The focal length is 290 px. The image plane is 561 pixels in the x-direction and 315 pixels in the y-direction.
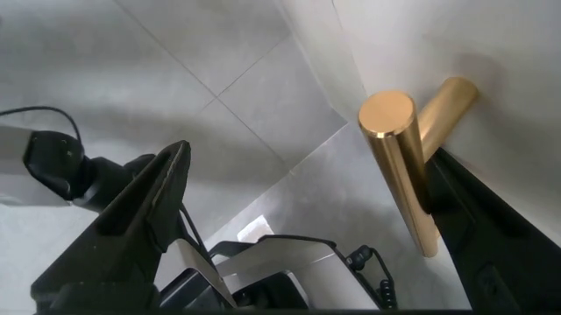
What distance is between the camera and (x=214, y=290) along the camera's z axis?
0.443m

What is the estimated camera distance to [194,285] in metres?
0.431

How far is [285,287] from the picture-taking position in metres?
0.637

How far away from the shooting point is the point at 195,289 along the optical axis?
0.433m

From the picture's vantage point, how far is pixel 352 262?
659 mm

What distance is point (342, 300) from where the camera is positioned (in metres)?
0.598

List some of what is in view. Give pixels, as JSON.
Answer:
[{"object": "handle", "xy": [399, 166]}]

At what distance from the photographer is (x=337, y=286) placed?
0.614m

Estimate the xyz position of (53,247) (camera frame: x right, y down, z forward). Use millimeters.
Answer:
(-641, 257, 804)

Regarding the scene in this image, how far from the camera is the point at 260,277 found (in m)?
0.654
